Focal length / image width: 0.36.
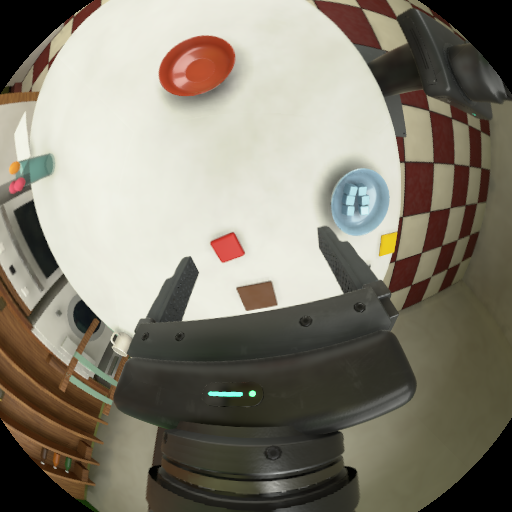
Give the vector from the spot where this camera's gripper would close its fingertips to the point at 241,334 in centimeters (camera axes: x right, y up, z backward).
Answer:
(-0.3, -3.2, 9.3)

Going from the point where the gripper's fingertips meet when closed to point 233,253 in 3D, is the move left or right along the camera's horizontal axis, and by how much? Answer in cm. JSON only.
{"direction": "left", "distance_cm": 5.0}

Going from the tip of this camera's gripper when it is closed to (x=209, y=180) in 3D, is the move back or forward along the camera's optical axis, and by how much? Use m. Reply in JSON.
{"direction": "forward", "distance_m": 0.189}

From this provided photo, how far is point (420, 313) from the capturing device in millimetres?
1584

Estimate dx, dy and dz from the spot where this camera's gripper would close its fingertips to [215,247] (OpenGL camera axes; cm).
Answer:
(-9.1, 1.6, -25.8)

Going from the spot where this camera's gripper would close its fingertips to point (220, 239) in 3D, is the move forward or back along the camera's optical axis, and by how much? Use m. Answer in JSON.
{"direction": "forward", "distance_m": 0.248}

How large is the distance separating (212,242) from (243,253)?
0.250ft

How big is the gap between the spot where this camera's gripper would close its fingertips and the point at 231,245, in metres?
0.262

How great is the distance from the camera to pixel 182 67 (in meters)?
0.196

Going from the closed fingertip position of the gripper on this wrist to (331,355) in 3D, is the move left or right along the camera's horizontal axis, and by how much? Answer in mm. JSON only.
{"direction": "right", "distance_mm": 24}

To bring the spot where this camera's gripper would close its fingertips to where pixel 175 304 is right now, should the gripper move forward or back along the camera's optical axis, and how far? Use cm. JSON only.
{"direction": "back", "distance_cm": 3.9}

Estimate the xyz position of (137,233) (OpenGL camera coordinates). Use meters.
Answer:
(-0.307, 0.058, -0.402)

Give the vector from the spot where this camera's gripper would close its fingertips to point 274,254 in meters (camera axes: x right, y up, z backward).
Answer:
(0.047, 0.000, -0.286)

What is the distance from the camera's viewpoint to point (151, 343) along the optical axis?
0.065 m

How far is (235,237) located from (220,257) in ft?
0.210

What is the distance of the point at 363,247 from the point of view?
431mm

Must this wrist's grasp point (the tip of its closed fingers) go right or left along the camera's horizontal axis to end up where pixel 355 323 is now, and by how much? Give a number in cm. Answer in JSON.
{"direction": "right", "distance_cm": 3.5}

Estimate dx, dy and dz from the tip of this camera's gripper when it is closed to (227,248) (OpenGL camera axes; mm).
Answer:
(-63, 13, -260)

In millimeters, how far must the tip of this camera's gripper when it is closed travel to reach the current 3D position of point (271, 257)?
293

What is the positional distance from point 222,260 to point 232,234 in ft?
0.241
